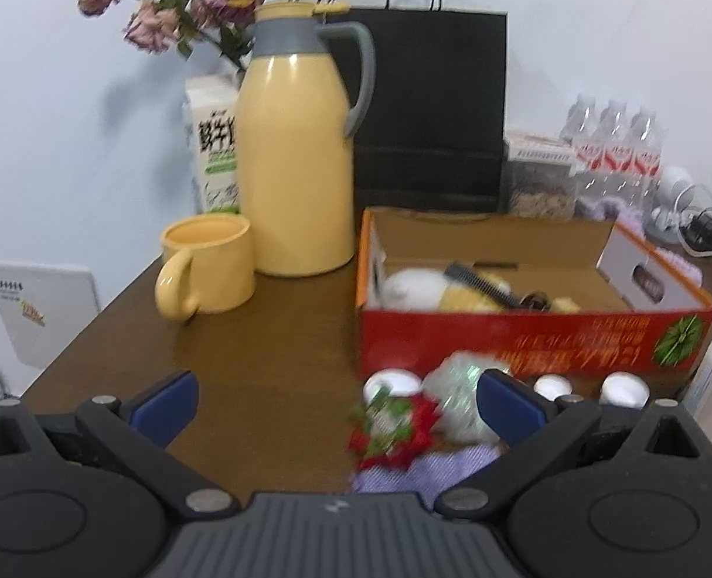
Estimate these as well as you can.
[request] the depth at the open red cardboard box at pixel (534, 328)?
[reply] Looks like 303 mm.
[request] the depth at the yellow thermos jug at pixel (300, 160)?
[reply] Looks like 446 mm.
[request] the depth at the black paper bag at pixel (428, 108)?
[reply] Looks like 553 mm.
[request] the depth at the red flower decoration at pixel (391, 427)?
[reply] Looks like 250 mm.
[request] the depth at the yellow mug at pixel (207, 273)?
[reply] Looks like 409 mm.
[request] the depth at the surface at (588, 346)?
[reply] Looks like 312 mm.
